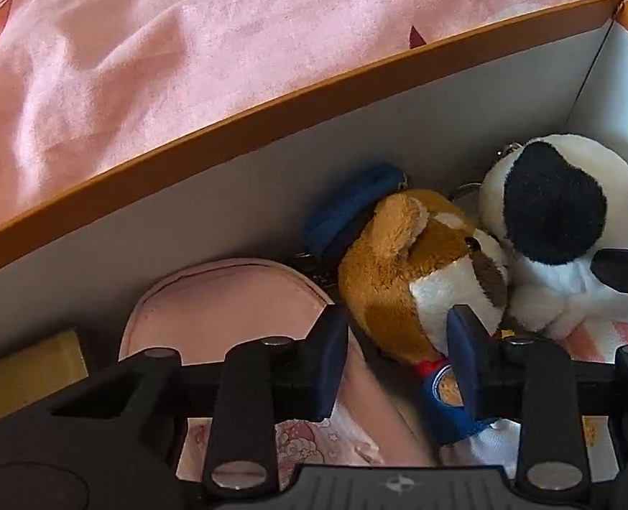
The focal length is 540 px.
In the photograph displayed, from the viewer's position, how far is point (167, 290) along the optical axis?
18.6 cm

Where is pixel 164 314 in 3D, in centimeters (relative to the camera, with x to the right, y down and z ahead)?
(-5.2, 2.1, 18.2)

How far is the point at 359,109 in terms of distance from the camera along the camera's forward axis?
6.07 inches

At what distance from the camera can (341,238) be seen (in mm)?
184

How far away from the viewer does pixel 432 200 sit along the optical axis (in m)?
0.18

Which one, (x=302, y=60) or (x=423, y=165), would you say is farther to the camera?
(x=302, y=60)

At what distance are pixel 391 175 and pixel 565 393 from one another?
0.12m

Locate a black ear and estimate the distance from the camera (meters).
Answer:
(562, 235), 0.154 meters

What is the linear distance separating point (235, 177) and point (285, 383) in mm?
73

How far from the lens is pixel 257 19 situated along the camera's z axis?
243 millimetres

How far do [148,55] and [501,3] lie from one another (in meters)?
0.18

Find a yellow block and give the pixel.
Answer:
(26, 369)

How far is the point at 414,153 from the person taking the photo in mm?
189

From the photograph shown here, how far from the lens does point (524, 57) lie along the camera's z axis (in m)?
0.17

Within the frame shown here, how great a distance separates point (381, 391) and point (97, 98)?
18.9 centimetres

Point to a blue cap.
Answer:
(349,212)

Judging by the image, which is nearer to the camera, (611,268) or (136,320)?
(611,268)

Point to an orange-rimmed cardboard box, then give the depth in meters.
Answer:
(252, 113), 0.139 meters

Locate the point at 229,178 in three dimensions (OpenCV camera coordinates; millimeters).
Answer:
(-25, -22, 157)

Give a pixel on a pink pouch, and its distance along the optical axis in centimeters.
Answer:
(225,307), 18.1 centimeters

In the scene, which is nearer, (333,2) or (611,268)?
(611,268)

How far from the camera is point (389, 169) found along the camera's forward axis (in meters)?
0.19
